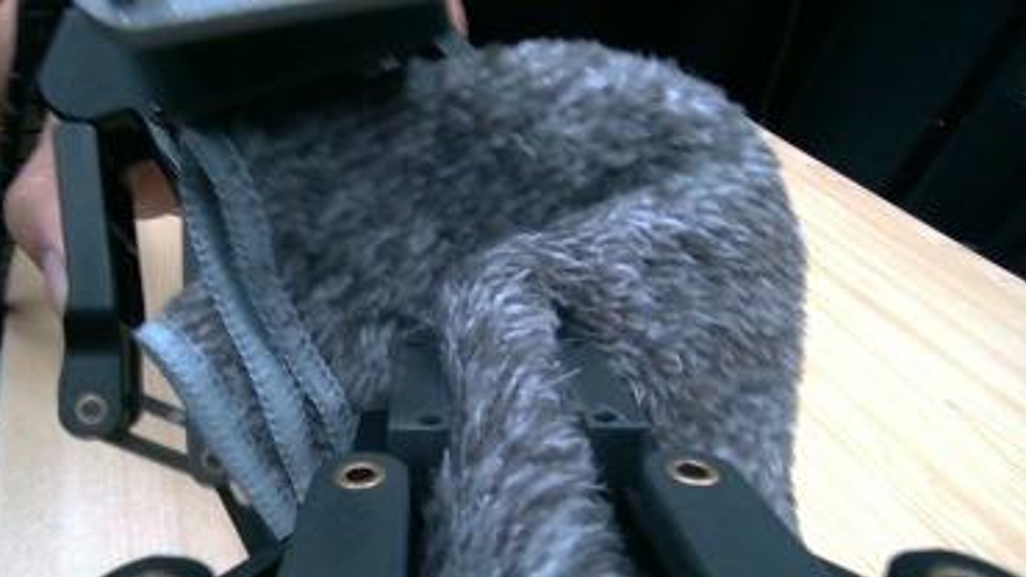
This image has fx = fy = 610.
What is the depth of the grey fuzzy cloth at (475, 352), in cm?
10.0
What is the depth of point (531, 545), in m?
0.07
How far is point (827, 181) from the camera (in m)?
0.48
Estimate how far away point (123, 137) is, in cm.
11.0
